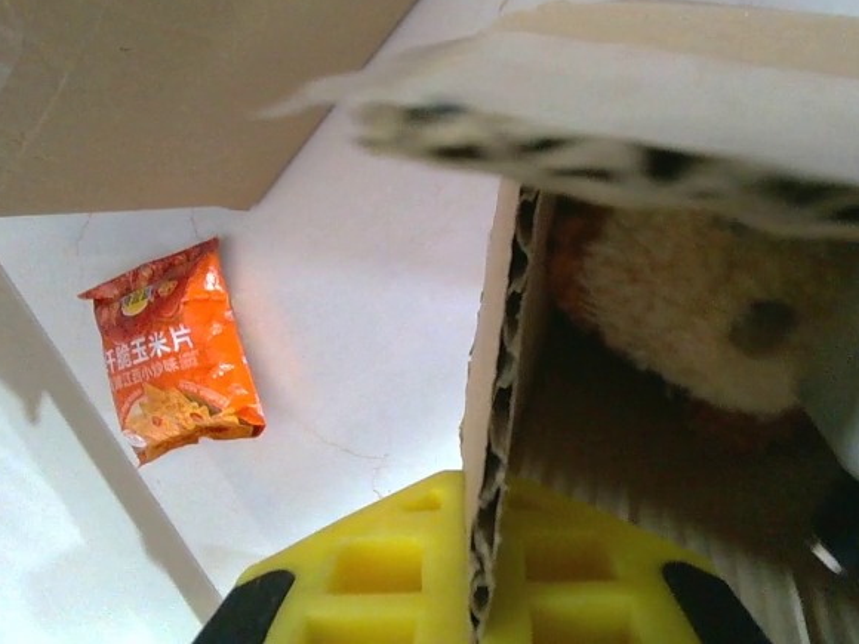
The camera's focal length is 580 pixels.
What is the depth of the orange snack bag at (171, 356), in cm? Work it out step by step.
Physical span ≈ 12.9 cm
Edge pixels: (147, 263), (194, 441)
Span in the image = √((194 - 147)² + (441 - 263)²) = 184 px
Depth = focal length × physical span / span in the image = 580 × 12.9 / 184 = 40.7 cm
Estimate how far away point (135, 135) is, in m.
0.25
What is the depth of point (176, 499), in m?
0.47
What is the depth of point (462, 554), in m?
0.07
